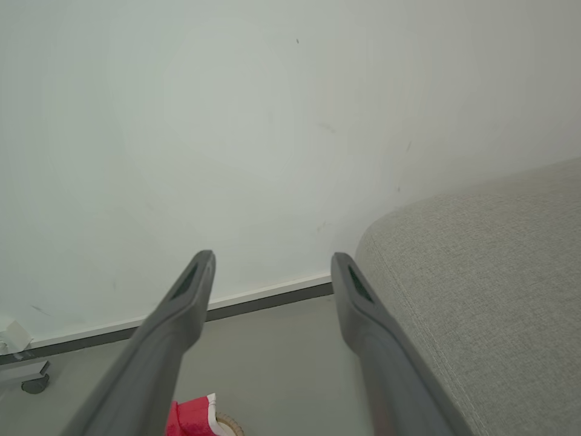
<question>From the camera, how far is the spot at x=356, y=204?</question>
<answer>69.3 cm.</answer>
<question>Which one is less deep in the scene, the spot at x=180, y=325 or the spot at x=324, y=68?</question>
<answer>The spot at x=180, y=325.</answer>
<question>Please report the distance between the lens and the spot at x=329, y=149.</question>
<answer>63.5 cm.</answer>
